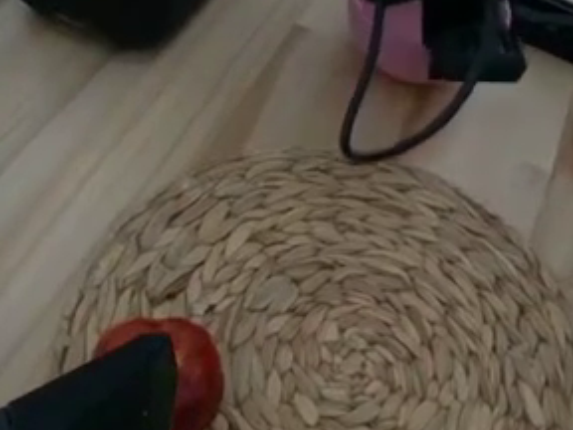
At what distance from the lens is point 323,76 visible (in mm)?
598

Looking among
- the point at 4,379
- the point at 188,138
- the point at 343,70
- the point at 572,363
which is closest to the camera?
the point at 4,379

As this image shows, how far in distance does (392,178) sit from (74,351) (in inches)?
10.93

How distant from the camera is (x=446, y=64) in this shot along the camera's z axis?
1.447 ft

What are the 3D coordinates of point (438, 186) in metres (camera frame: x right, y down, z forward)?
(0.128, -0.024, 0.536)

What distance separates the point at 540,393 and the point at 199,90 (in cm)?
36.6

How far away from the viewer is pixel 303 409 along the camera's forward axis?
0.412 meters

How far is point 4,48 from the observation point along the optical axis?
1.839 feet

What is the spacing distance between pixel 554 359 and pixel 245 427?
230 millimetres

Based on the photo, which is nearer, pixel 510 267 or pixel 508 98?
pixel 510 267

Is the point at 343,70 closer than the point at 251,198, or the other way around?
the point at 251,198

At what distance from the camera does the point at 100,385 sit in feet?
0.273

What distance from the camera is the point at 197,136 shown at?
0.538 m

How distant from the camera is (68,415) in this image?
7.4 cm

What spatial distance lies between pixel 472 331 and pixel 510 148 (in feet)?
0.664

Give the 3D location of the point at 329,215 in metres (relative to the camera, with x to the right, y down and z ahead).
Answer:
(0.034, 0.001, 0.502)

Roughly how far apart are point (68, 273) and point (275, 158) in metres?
0.181

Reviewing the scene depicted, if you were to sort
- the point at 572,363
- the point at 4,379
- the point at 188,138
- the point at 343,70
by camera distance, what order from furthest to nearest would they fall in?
the point at 343,70 → the point at 188,138 → the point at 572,363 → the point at 4,379

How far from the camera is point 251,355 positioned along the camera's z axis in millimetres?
430

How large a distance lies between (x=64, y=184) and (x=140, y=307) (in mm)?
121

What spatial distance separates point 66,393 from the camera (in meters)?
0.080

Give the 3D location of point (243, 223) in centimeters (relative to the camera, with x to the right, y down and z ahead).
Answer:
(-3.1, 0.7, 48.8)

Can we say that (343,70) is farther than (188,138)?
Yes
